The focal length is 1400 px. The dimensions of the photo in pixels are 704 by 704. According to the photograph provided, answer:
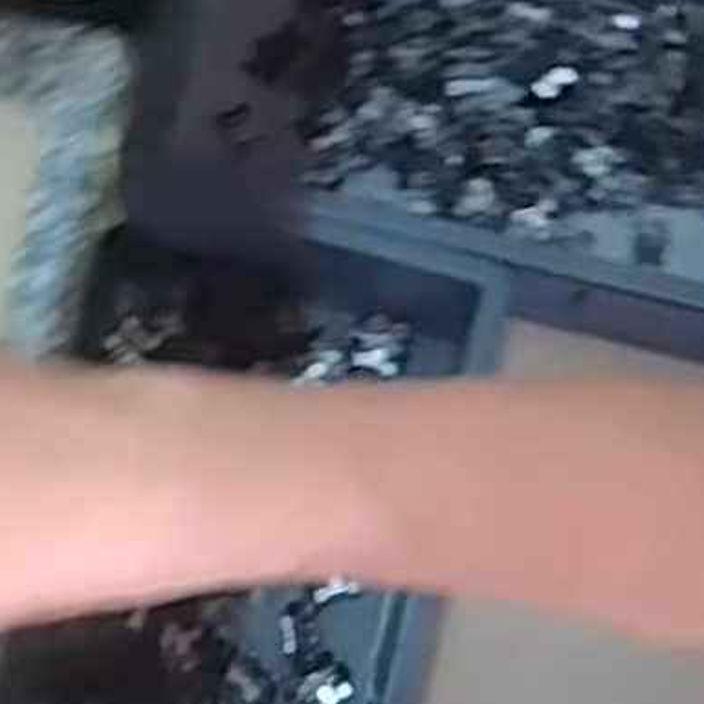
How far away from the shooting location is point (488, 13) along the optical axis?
1175 millimetres

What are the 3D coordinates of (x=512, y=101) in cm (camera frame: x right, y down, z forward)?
(13.0, -20.4, 115.2)

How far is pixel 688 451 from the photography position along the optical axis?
13.09 inches

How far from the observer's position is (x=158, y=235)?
3.744 ft

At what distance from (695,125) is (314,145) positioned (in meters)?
0.317

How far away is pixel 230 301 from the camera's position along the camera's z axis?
3.732ft

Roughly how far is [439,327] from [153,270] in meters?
0.235

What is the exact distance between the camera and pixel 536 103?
1152mm

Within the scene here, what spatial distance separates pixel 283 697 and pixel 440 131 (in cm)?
47.0

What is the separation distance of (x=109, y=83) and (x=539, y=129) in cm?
78.4

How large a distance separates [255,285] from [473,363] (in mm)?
201

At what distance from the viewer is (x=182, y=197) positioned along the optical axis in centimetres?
115.3

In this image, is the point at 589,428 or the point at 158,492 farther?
the point at 589,428

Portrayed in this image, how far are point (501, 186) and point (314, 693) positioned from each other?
1.435 feet

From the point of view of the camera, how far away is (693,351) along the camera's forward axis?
1.103 meters

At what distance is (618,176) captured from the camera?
1170mm

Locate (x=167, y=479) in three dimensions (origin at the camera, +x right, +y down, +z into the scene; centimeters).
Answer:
(-3.9, 2.7, 29.2)

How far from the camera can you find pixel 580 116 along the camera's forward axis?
3.798 ft

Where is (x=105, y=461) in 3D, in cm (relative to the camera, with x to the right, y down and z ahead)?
(-5.1, 2.3, 28.9)
